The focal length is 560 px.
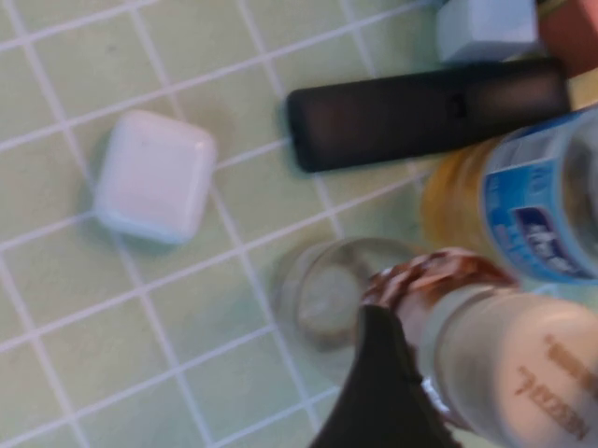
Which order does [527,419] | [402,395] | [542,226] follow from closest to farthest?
[402,395]
[527,419]
[542,226]

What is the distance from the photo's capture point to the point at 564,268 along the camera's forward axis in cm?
18.8

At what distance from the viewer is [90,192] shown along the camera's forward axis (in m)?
0.248

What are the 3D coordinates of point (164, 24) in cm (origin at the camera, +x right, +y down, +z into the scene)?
(-5.9, -9.4, 25.7)

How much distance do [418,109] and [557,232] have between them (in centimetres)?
10.8

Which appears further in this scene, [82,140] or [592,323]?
[82,140]

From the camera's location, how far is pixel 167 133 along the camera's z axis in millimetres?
237

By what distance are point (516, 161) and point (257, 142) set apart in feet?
0.380

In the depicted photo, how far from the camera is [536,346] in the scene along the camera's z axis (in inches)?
4.11

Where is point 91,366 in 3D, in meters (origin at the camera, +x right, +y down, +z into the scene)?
(-0.089, 0.058, 0.247)

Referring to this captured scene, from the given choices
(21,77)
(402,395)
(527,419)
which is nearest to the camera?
(402,395)

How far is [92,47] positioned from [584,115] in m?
0.199

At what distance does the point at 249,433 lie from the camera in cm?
25.9

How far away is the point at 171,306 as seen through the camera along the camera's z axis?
0.254 meters

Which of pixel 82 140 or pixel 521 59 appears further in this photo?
pixel 521 59

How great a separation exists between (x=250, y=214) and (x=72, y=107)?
0.090 m

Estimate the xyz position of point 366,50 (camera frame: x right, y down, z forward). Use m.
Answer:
(0.035, -0.088, 0.275)

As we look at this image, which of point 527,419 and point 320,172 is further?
point 320,172

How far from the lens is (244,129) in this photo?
0.262 meters

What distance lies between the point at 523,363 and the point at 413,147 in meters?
0.177

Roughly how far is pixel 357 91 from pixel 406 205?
6.0cm

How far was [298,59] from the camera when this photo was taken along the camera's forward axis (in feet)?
0.881

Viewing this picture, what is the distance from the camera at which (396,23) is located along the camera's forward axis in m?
0.279
